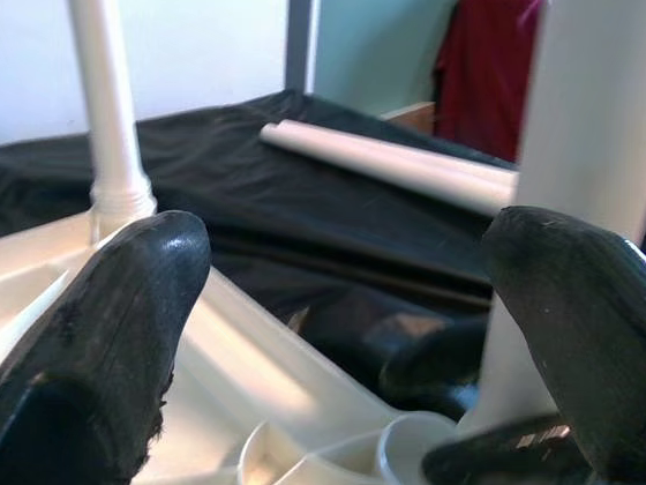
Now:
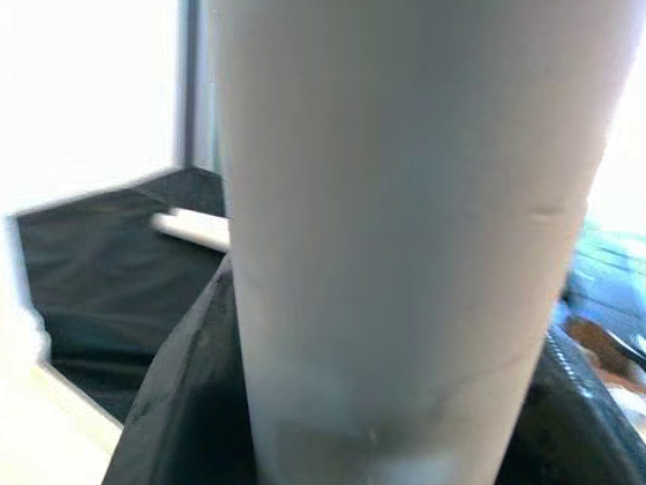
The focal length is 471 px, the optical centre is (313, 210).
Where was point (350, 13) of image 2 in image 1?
out of view
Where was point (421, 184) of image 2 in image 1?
out of view
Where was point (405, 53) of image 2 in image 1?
out of view
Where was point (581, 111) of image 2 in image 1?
out of view
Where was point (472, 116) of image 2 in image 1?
out of view
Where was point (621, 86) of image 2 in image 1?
out of view
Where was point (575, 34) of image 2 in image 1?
out of view
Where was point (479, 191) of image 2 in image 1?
out of view
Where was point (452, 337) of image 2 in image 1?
out of view
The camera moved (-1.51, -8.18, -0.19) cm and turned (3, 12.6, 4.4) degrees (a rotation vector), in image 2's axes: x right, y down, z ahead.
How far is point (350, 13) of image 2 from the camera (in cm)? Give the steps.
Same point in image 1: out of view, so can't triangulate
Estimated depth ≈ 4.1 cm
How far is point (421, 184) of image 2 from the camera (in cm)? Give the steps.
Same point in image 1: out of view, so can't triangulate
Estimated depth ≈ 4.5 cm
